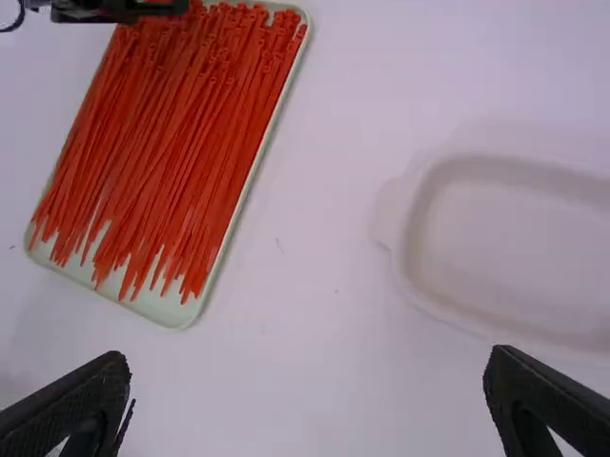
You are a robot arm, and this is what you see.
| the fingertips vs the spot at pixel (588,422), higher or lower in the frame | Higher. |
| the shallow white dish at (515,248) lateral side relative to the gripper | Right. |
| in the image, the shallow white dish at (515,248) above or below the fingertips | Above. |
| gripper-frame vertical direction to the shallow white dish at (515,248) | Down. |
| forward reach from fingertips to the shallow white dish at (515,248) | 209 mm. |
